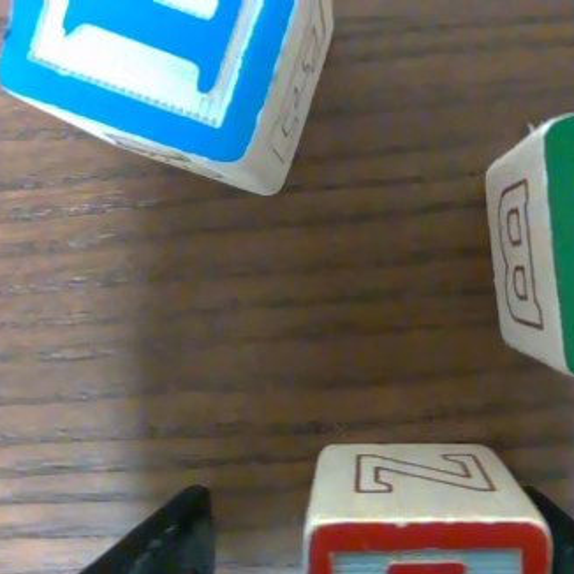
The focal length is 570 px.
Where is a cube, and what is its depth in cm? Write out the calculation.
Pixel: (426, 534)
Edges: (305, 539), (550, 539)
Size in pixels = 550 - 305 = 245 px
Physical size ≈ 2.9 cm
Depth = focal length * physical size / size in pixels = 570 * 2.9 / 245 = 6.7 cm
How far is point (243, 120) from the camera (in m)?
0.064
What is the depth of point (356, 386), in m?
0.097
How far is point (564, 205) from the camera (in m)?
0.065
